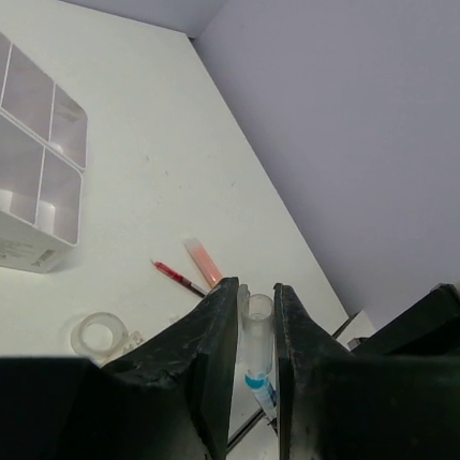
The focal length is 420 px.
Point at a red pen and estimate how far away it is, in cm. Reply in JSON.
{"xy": [173, 275], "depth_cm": 56.8}
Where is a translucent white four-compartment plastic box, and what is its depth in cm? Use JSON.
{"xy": [6, 130], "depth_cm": 36.8}
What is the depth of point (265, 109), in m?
0.889
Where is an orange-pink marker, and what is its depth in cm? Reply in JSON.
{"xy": [211, 272], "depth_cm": 61.3}
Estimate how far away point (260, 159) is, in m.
0.923
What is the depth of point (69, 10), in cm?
65.9
